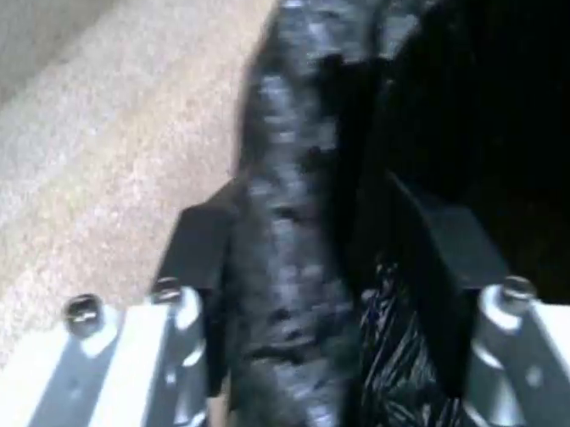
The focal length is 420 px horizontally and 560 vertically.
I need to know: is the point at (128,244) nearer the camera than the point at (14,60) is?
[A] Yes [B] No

[A]

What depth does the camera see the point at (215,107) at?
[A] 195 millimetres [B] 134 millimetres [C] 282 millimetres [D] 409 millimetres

[D]

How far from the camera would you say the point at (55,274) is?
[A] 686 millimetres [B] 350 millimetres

[B]

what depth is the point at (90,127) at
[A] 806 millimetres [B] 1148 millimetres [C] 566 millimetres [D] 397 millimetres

[D]

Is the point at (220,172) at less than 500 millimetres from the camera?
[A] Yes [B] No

[A]

